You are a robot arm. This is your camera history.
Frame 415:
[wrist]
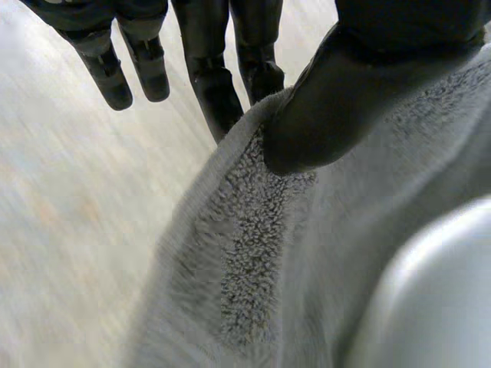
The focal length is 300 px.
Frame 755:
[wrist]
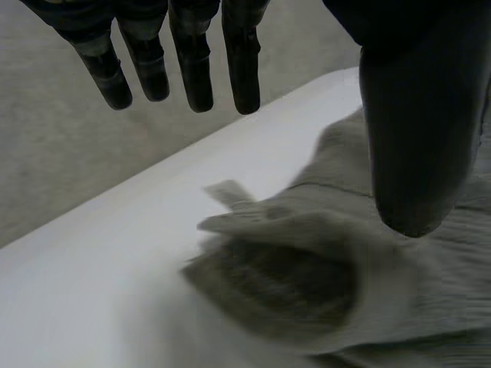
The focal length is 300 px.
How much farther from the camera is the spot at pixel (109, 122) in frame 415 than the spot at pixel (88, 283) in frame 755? 18.3 cm
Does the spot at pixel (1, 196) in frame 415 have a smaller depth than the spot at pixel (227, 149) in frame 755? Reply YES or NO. YES
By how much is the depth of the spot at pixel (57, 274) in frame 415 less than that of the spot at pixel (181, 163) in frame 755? 16.3 cm
